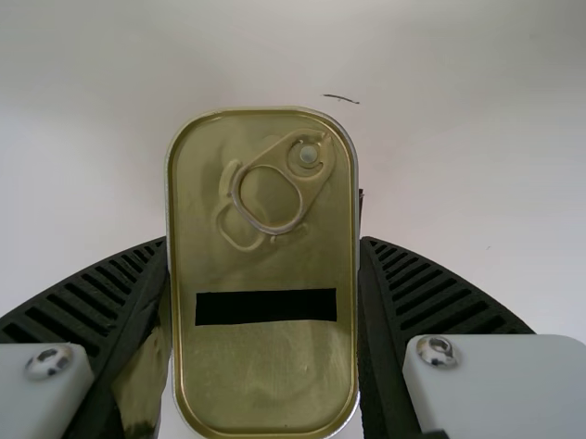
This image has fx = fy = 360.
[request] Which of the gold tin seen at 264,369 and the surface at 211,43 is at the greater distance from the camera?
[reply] The surface at 211,43
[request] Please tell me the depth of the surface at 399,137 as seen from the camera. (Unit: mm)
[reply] 231 millimetres
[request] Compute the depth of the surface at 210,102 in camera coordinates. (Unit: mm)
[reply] 215 millimetres
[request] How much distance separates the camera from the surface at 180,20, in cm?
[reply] 20.7 centimetres
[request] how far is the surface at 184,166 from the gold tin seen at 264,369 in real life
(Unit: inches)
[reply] 2.6 inches
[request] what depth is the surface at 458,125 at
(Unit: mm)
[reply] 233 millimetres
